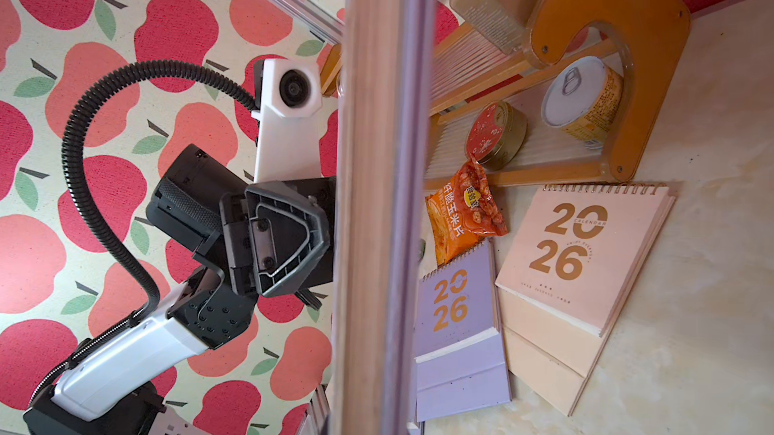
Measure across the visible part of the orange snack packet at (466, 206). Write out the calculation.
Physical span ~ 11.1 cm
Edges: (430, 222), (492, 196)
Span in pixels = sqrt((492 - 430)**2 + (222 - 196)**2) = 67 px
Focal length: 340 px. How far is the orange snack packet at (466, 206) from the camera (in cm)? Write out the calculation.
Distance = focal length * physical span / span in pixels = 340 * 11.1 / 67 = 56.3 cm
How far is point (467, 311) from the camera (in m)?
0.468
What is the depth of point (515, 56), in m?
0.335
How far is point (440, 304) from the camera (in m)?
0.527
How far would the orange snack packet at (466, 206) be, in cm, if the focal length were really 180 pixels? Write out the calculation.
Distance = focal length * physical span / span in pixels = 180 * 11.1 / 67 = 29.8 cm
